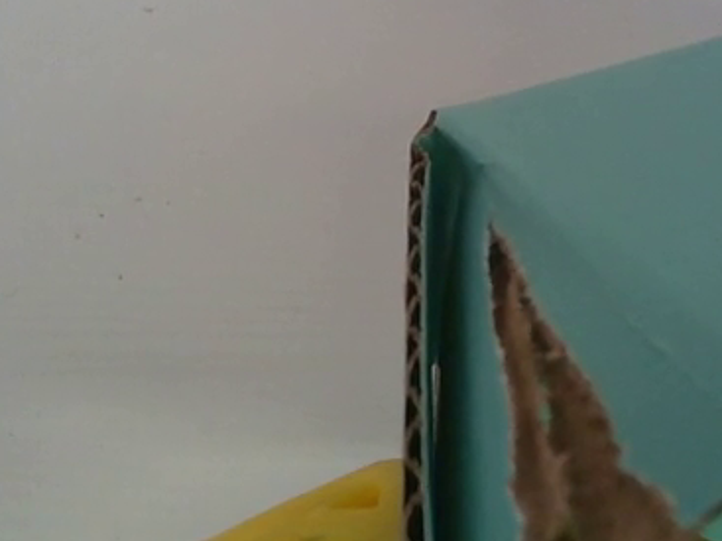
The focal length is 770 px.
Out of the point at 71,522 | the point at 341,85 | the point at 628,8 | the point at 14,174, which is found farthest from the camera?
the point at 628,8

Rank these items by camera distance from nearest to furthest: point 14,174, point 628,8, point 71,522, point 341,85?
point 71,522 → point 14,174 → point 341,85 → point 628,8

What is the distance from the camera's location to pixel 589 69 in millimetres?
268

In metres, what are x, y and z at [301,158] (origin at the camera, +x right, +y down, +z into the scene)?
(-0.018, -0.035, 0.243)

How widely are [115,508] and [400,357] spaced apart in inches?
3.34

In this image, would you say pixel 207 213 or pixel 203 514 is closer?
pixel 203 514

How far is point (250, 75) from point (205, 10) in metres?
0.028

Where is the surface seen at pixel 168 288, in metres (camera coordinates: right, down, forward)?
(-0.054, 0.005, 0.225)

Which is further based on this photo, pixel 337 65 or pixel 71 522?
pixel 337 65

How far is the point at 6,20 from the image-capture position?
9.62 inches

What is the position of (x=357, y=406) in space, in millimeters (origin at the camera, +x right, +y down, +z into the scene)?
(-1, 38, 222)

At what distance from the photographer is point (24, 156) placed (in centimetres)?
23.2

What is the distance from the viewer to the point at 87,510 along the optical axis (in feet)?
0.675

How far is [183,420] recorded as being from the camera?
0.706 feet

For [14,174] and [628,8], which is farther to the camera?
[628,8]

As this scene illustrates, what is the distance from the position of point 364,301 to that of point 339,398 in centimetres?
2.9

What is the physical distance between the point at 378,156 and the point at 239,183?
0.045 m

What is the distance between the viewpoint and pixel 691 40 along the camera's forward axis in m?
0.278

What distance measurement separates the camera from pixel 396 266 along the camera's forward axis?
0.775ft

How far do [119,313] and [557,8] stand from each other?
7.28 inches

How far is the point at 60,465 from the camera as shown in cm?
20.8

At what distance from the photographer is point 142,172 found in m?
0.235

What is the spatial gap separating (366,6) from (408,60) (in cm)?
2.5
